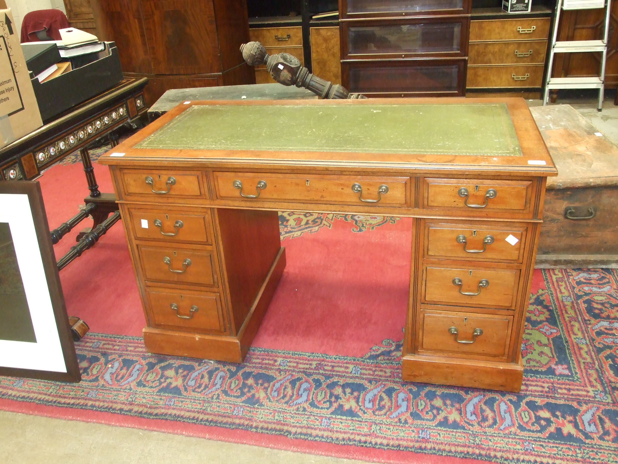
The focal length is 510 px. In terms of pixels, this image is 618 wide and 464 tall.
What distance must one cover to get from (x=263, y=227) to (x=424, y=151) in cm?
101

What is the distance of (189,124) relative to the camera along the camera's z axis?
84.5 inches

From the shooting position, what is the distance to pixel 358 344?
228 centimetres

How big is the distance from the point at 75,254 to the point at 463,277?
2.09m

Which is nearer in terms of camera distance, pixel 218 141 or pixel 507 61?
pixel 218 141

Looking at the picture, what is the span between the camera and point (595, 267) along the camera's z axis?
8.73ft

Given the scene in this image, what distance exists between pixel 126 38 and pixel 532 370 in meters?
4.54

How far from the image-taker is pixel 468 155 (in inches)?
64.9

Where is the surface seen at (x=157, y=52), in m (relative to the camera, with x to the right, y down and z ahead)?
(-1.43, -1.70, 4.88)

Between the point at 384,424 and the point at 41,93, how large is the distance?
6.40 feet

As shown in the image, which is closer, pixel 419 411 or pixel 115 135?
pixel 419 411

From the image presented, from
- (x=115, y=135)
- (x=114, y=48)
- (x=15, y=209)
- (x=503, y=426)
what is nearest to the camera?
(x=15, y=209)

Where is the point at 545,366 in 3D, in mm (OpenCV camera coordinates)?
(959, 543, 2084)

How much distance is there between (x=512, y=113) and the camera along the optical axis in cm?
199

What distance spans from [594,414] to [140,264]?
71.3 inches

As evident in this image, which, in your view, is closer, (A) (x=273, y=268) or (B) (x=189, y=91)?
(A) (x=273, y=268)

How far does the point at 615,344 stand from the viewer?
2.18 meters

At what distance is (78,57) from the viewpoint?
8.43 feet

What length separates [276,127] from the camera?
6.72 feet

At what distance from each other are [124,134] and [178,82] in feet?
2.56

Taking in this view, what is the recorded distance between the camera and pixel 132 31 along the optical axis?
485cm

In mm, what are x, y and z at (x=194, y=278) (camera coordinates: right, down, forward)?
(-463, 186, 2076)

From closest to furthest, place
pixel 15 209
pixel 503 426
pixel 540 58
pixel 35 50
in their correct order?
pixel 15 209 → pixel 503 426 → pixel 35 50 → pixel 540 58
